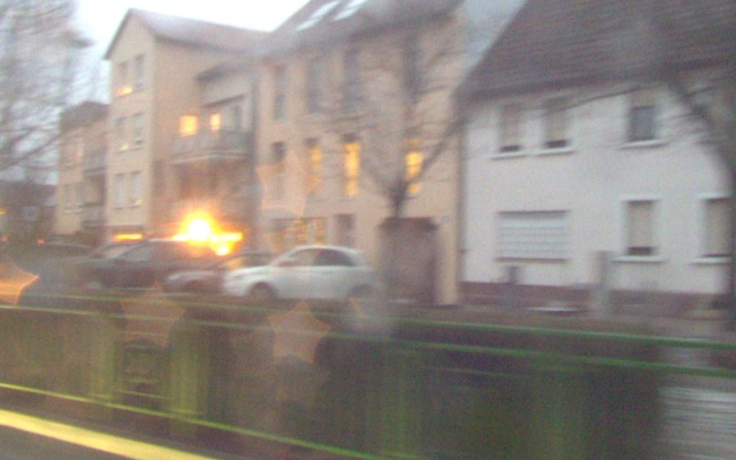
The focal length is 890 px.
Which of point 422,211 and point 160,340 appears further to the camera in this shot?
point 422,211

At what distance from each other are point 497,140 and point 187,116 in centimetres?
1967

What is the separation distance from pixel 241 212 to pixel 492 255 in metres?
14.5

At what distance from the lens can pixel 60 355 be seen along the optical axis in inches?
298

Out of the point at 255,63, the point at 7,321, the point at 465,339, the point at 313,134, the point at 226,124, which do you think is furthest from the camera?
the point at 226,124

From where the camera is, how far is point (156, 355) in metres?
6.79

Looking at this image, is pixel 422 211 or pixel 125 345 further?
pixel 422 211

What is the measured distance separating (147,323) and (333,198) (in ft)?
81.2

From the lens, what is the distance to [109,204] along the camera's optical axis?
147 ft

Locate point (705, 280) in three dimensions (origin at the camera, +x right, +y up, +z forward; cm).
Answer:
(829, -119, 2226)

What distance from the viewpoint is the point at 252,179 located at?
38.3 meters

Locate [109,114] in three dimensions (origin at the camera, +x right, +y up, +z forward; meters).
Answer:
(-13.19, 5.75, 45.22)

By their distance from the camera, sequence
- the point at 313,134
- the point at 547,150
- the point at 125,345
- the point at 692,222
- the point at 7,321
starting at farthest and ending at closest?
the point at 313,134, the point at 547,150, the point at 692,222, the point at 7,321, the point at 125,345

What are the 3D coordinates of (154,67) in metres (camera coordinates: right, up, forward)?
(-9.88, 7.28, 40.94)

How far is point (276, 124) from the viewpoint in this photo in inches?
1340

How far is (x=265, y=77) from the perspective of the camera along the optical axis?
3459 centimetres

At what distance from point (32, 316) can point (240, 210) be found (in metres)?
30.3

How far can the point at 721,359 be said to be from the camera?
3937mm

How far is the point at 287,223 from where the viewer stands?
112 feet

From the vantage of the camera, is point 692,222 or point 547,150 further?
point 547,150

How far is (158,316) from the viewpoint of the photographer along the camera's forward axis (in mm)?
6696

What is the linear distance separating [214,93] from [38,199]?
64.6 ft

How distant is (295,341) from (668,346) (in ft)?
7.99
